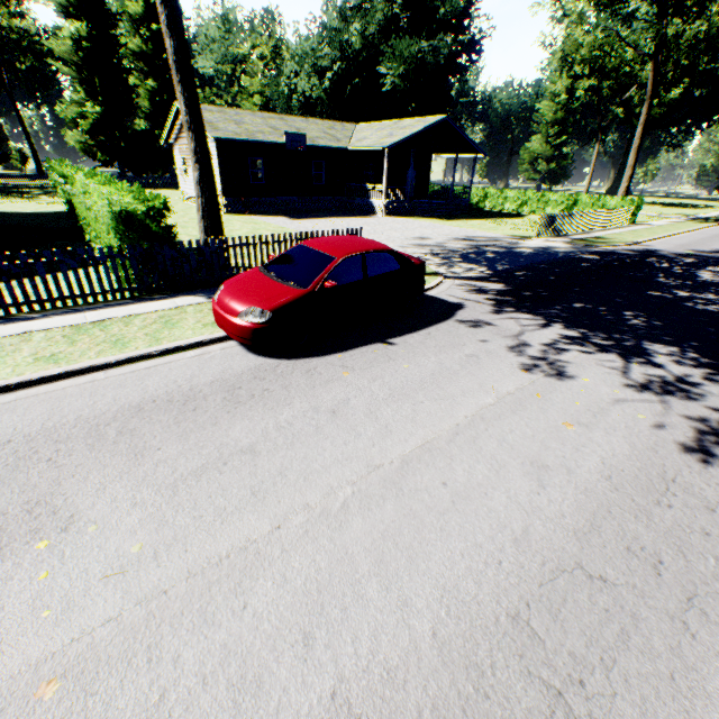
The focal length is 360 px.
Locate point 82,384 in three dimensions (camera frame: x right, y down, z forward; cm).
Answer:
(-424, 39, 550)

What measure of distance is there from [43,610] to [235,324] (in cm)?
435

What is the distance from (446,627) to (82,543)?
320 cm

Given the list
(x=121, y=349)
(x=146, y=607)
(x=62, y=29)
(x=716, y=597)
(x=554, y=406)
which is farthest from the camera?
(x=62, y=29)

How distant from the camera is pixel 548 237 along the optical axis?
19859 millimetres

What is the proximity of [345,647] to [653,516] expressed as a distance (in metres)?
3.34

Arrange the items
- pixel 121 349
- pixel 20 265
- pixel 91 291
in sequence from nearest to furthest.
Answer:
1. pixel 121 349
2. pixel 20 265
3. pixel 91 291

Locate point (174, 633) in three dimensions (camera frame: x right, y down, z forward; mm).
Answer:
(-1348, 1996, 2623)

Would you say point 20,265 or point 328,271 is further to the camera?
point 20,265

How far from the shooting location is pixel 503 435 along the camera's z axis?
4750 millimetres

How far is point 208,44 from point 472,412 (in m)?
97.4

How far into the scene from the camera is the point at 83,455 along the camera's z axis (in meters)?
4.17

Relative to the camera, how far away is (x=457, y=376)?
607cm

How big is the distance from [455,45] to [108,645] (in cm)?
4889

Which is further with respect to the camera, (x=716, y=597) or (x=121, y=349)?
(x=121, y=349)

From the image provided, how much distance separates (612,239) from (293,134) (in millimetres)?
20517

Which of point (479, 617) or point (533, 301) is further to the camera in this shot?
point (533, 301)

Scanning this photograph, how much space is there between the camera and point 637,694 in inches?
94.7

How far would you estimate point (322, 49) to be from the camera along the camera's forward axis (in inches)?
1523

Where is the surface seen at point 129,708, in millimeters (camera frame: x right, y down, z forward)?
(-1440, 2187, 2254)

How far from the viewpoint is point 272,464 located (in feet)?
13.6

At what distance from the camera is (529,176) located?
250 ft

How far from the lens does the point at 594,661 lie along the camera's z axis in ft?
8.41
